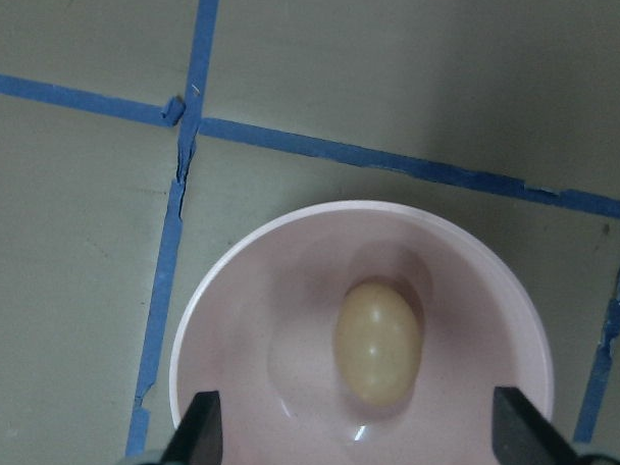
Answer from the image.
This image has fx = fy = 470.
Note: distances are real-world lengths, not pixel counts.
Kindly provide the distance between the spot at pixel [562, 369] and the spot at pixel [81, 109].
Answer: 283 millimetres
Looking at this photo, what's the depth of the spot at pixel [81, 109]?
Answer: 240 millimetres
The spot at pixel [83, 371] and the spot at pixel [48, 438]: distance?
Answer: 44 millimetres
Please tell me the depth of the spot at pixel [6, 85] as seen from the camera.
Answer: 240 millimetres
